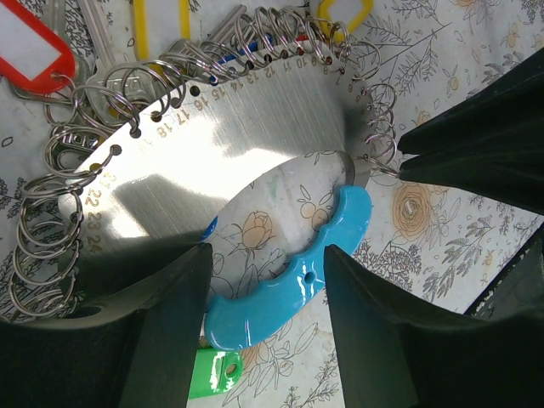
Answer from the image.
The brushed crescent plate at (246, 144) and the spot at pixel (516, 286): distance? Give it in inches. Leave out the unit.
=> 11.6
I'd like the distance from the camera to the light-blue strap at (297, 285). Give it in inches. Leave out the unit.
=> 6.6
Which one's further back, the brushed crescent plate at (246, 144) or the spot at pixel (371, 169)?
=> spot at pixel (371, 169)
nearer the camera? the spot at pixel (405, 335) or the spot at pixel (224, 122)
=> spot at pixel (405, 335)
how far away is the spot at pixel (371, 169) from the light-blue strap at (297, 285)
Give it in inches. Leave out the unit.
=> 3.3
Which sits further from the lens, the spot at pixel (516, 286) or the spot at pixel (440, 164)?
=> spot at pixel (516, 286)
